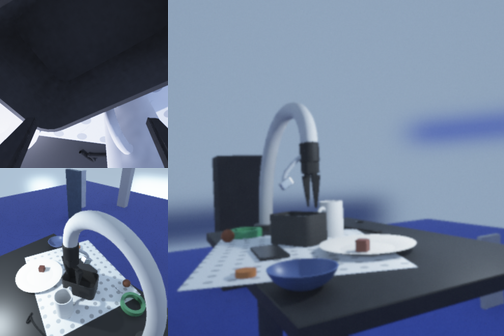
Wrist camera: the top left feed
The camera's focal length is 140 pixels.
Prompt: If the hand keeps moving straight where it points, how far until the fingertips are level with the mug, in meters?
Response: 0.025 metres

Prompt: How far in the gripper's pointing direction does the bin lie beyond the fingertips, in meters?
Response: 0.095 metres

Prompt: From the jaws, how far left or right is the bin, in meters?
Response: Left 0.008 metres

